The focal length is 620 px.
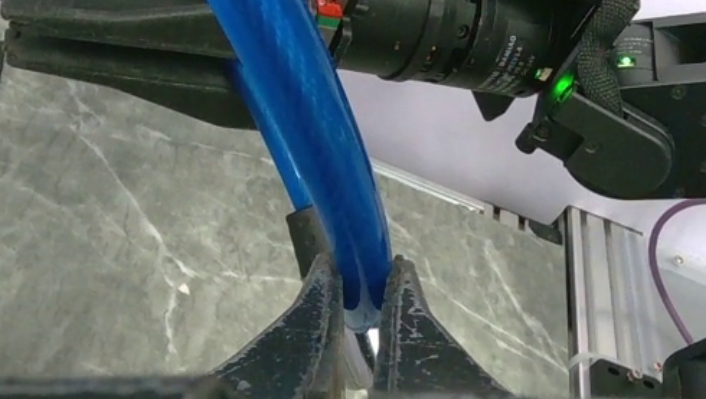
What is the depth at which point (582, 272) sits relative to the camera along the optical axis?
602 millimetres

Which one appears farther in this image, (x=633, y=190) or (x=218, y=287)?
(x=218, y=287)

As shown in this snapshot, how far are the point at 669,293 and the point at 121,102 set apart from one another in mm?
567

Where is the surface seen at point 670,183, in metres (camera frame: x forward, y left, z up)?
(0.253, -0.134, 0.007)

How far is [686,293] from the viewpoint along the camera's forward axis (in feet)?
2.070

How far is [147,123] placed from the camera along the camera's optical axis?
561mm

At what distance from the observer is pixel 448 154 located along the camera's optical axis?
64.4cm

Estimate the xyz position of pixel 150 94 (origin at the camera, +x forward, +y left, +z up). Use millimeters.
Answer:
(204, 64, 34)

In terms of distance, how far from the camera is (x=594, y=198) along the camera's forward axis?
0.659m

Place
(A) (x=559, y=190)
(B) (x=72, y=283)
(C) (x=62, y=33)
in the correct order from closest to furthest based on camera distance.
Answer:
(C) (x=62, y=33), (B) (x=72, y=283), (A) (x=559, y=190)

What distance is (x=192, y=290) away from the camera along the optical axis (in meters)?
0.465

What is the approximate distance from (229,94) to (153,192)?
1.076ft

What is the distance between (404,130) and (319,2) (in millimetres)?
447

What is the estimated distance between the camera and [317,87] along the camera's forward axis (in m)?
0.100

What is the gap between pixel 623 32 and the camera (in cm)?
25.3

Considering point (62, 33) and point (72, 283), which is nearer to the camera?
point (62, 33)

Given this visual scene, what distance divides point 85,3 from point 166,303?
306mm

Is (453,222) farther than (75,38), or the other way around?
(453,222)

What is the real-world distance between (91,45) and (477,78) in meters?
0.147

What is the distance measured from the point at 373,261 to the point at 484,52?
0.153 m

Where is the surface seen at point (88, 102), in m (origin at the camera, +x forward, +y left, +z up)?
(0.556, 0.228, 0.084)

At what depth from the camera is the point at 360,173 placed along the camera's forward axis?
112 millimetres

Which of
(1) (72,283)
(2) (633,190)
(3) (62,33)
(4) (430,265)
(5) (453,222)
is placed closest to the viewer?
(3) (62,33)
